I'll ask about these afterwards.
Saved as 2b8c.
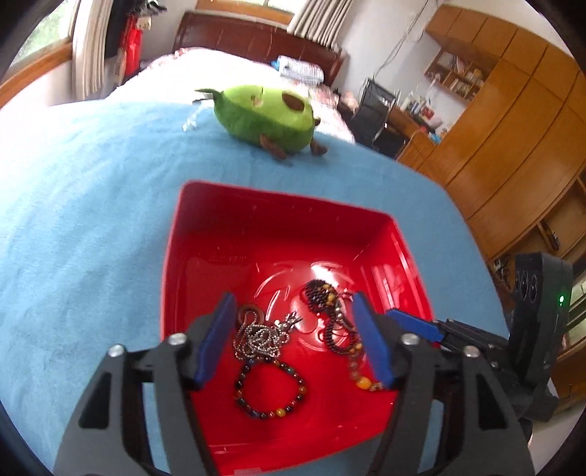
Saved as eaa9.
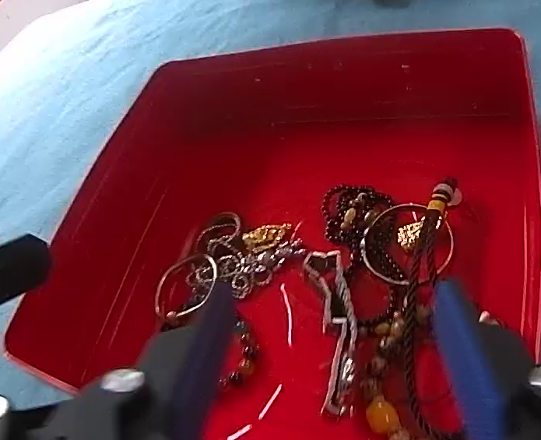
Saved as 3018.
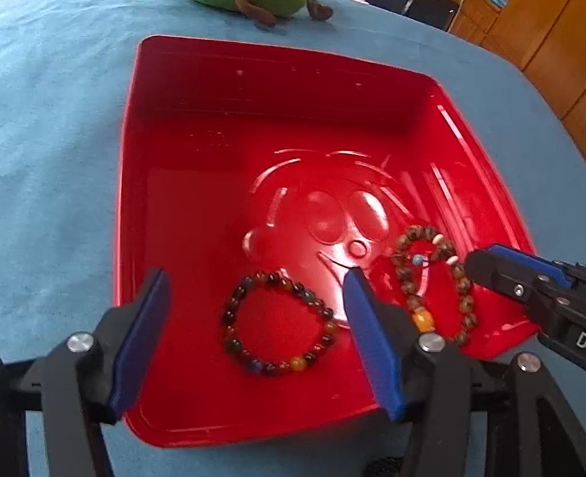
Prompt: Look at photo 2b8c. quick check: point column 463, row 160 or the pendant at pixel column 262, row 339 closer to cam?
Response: The pendant at pixel column 262, row 339.

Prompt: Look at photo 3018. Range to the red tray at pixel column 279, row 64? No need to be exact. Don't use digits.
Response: Two hundred thirty-four millimetres.

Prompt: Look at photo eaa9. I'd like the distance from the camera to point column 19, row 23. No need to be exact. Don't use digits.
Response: One thousand four hundred eighty-three millimetres.

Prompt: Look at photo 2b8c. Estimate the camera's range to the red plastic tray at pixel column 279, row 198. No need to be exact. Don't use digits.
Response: Two hundred sixteen millimetres.

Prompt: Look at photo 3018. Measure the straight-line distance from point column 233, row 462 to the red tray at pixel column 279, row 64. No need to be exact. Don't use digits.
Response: Two hundred fifty-four millimetres.

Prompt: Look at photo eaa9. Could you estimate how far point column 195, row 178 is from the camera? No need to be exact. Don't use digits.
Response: Three hundred fifty-one millimetres.

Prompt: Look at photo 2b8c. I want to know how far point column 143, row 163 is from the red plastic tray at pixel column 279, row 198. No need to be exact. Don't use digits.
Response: Two hundred eleven millimetres.

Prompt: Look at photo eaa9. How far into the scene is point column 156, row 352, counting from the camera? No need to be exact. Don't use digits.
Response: Ninety-four millimetres.

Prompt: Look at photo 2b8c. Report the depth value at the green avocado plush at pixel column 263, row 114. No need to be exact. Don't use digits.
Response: Three hundred seven millimetres.

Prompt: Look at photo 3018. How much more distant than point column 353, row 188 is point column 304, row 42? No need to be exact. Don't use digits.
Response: Ninety millimetres.

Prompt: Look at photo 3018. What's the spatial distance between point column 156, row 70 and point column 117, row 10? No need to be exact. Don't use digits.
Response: One hundred eighty-eight millimetres.

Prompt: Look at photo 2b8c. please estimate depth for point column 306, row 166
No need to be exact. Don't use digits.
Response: Three hundred seventy-nine millimetres.

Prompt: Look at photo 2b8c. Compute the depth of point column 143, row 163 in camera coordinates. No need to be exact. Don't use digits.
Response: Two hundred fifty-two millimetres.

